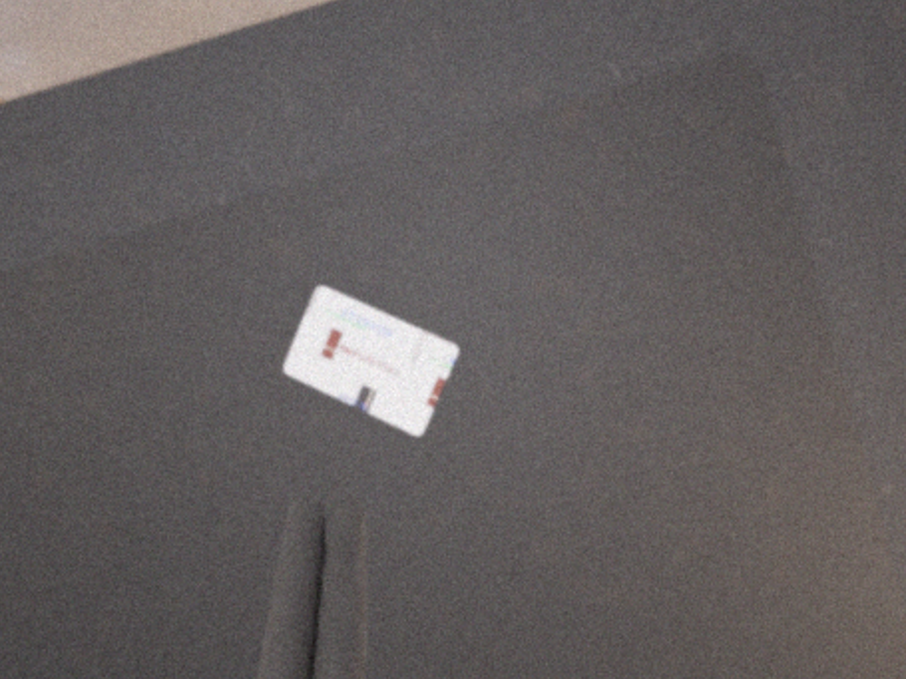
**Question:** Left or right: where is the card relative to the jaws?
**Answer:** right

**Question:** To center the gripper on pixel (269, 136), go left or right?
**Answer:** left

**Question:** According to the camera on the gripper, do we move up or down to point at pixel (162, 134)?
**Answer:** up

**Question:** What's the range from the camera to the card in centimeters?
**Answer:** 36.3

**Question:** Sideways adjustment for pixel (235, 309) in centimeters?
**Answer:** 6.7 left

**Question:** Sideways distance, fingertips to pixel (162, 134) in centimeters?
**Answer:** 11.1 left

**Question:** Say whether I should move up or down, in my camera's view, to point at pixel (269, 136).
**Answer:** up

